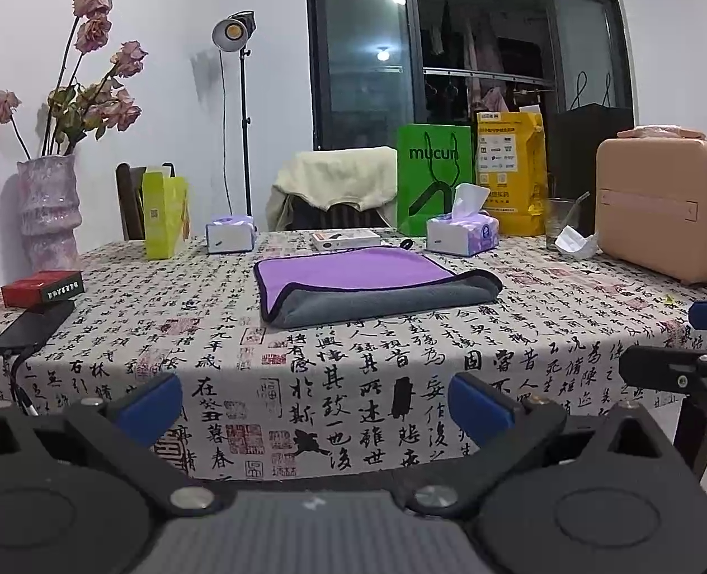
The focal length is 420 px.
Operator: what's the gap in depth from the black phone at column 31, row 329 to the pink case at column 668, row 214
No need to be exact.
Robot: Around 15 centimeters.
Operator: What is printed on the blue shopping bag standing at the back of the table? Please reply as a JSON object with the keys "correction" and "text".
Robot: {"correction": "The shopping bag is green, not blue.", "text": "mucun"}
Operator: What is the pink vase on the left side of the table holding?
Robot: Dried-looking pink flowers
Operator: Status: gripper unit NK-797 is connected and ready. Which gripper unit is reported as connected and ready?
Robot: The gripper unit reported as connected and ready is NK-797.
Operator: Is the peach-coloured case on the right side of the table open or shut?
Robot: Shut
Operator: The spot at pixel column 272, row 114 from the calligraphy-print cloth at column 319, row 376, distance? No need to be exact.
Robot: Around 217 centimeters.
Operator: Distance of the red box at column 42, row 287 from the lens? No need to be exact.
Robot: Around 49 centimeters.
